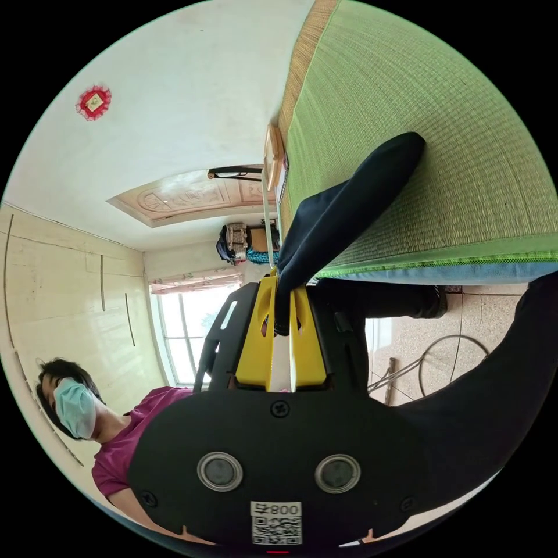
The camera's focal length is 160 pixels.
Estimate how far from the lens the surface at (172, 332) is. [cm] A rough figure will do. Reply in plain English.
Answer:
The surface at (172, 332) is at a depth of 389 centimetres.
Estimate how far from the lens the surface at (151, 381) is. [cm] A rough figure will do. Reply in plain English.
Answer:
The surface at (151, 381) is at a depth of 303 centimetres.
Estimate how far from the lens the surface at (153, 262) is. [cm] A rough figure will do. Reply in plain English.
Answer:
The surface at (153, 262) is at a depth of 337 centimetres.
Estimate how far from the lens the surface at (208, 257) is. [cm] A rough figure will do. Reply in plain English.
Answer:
The surface at (208, 257) is at a depth of 361 centimetres.
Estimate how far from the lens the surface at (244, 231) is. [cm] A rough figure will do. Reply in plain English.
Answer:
The surface at (244, 231) is at a depth of 281 centimetres.
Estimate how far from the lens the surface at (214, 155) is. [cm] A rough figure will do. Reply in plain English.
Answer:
The surface at (214, 155) is at a depth of 113 centimetres.
